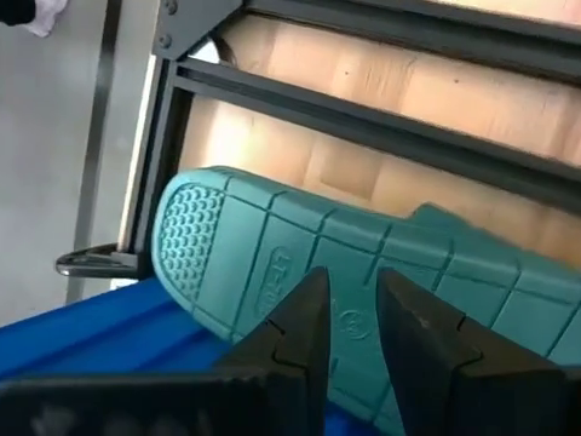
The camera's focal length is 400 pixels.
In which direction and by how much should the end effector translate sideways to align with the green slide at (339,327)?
left: 0.4 centimeters
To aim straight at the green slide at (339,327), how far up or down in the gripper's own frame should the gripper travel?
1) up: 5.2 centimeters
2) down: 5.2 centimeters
2) down: 5.2 centimeters
